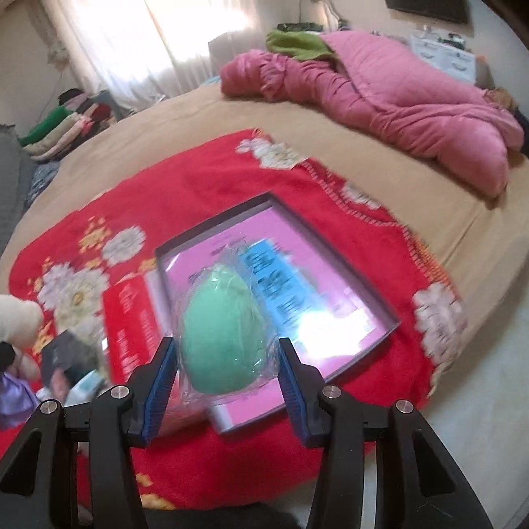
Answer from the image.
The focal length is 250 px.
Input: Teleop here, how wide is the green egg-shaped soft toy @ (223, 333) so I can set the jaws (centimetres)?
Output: Approx. 3.6 centimetres
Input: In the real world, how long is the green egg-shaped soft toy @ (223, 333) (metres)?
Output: Approx. 0.061 metres
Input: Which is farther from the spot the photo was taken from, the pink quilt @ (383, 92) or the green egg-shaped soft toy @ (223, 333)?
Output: The pink quilt
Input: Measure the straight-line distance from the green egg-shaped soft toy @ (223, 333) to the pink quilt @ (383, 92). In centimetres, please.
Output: Approx. 75.9 centimetres
